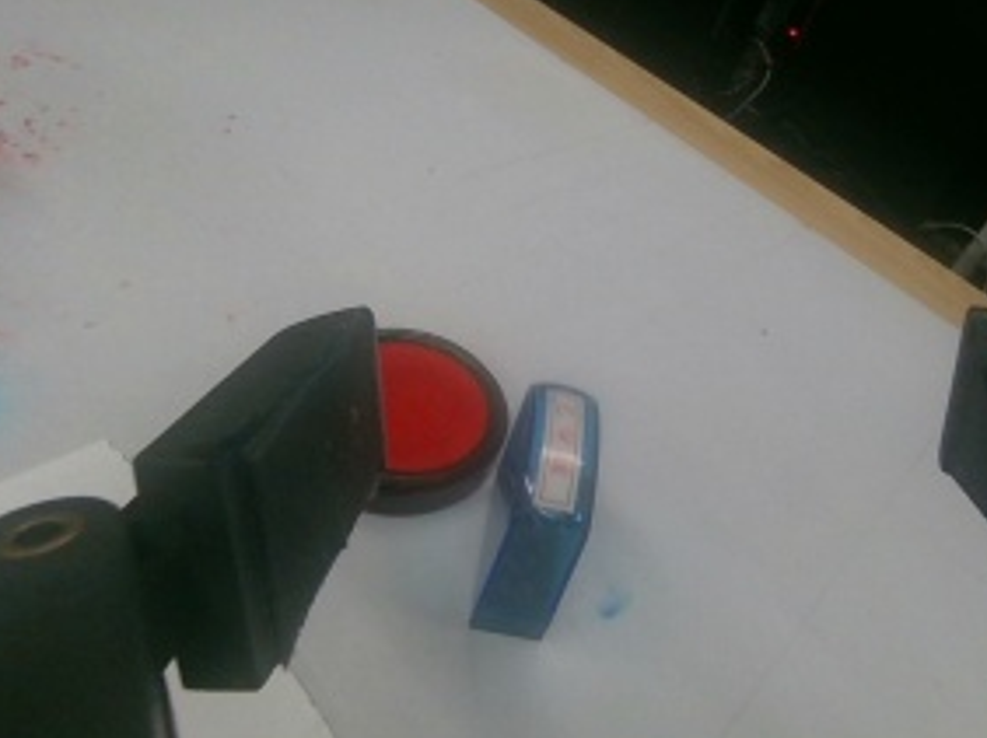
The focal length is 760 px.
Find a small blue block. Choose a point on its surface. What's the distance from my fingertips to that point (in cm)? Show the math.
Where the fingertips would meet: pixel (663, 373), depth ≈ 11.2 cm
Small blue block: pixel (551, 459), depth ≈ 18.9 cm
Ahead = object depth - fingertip depth = 18.9 - 11.2 = 7.7 cm
Right of the fingertips ≈ -2.2 cm
Down from the fingertips ≈ 2.6 cm
Total distance = √(ahead² + right² + down²) = √(7.7² + (-2.2)² + 2.6²) = 8.4 cm
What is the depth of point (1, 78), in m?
0.32
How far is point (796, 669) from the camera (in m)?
0.23
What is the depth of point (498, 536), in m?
0.19
